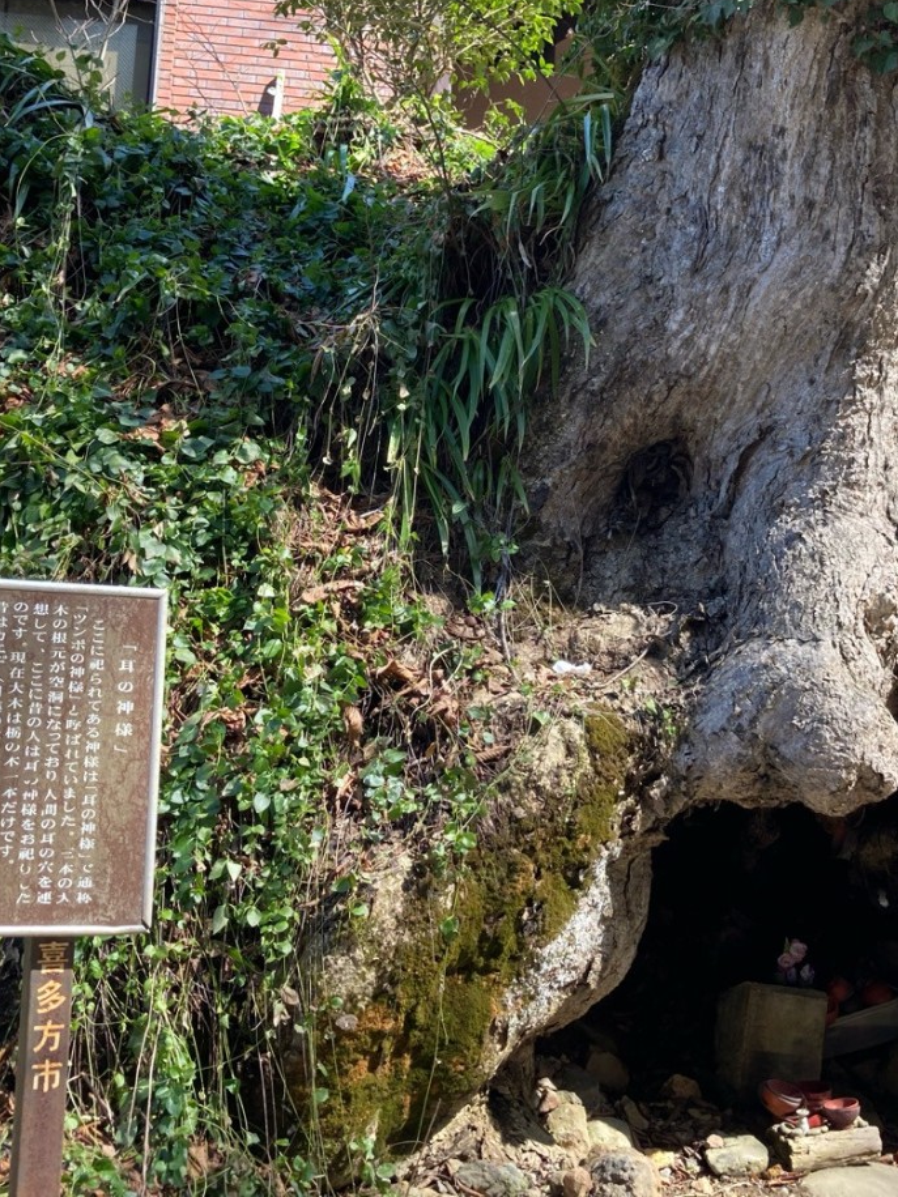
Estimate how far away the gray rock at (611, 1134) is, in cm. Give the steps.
Endpoints: (589, 1137), (633, 1137)
True size ≈ 17.3 cm
Size in pixels = 633 - 589 = 44 px
Focal length ≈ 1360 px
Distance = focal length × true size / size in pixels = 1360 × 17.3 / 44 = 534.7 cm
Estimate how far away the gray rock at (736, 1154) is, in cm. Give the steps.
Endpoints: (703, 1158), (769, 1154)
True size ≈ 25.9 cm
Size in pixels = √((769 - 703)² + (1158 - 1154)²) = 66 px
Distance = focal length × true size / size in pixels = 1360 × 25.9 / 66 = 533.7 cm
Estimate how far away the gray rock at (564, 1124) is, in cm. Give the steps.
Endpoints: (567, 1092), (567, 1151)
True size ≈ 22.1 cm
Size in pixels = 1151 - 1092 = 59 px
Distance = focal length × true size / size in pixels = 1360 × 22.1 / 59 = 509.4 cm
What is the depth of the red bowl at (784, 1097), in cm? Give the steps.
Endpoints: (760, 1099), (804, 1099)
True size ≈ 18.2 cm
Size in pixels = 804 - 760 = 44 px
Distance = focal length × true size / size in pixels = 1360 × 18.2 / 44 = 562.5 cm
